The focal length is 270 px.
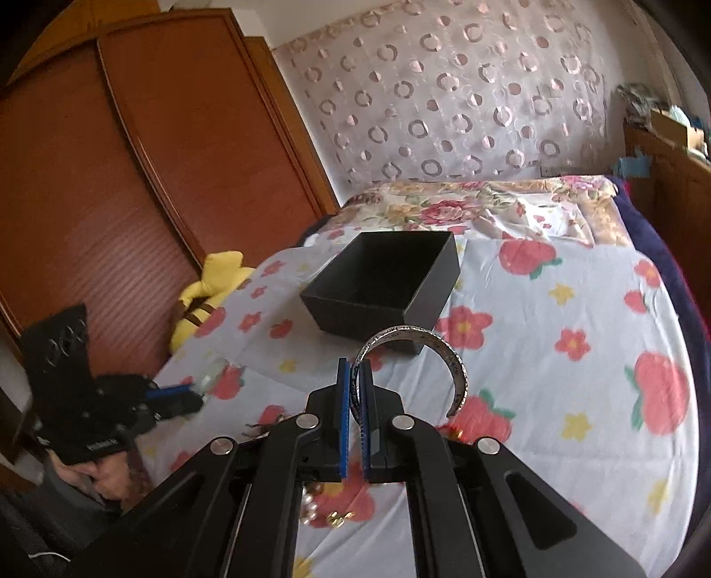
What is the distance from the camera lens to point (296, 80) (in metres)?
1.676

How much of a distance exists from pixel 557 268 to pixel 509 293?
0.249 feet

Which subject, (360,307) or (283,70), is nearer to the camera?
(360,307)

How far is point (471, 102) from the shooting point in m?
1.356

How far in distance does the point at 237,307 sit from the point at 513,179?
1987 millimetres

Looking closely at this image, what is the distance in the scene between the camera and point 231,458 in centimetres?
6.0

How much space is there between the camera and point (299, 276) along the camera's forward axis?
447mm

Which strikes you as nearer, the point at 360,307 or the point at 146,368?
the point at 360,307

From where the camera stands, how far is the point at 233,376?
31.0cm

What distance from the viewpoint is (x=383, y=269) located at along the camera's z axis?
353mm

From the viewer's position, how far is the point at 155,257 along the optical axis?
0.742 metres

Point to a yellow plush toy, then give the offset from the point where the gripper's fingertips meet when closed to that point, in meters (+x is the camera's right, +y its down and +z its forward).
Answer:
[213, 285], offset (-0.409, -0.080, 0.593)

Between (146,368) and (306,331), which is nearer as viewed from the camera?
(306,331)

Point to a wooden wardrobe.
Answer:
(111, 178)

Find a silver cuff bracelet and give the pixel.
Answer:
[449,360]

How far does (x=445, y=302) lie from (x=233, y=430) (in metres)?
0.260

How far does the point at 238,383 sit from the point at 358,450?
0.180 meters

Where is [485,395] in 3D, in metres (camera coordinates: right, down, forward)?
(0.101, 0.073, 0.185)

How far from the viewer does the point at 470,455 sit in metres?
0.065

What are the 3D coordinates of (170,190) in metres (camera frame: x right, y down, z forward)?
(-0.633, -0.377, 0.731)
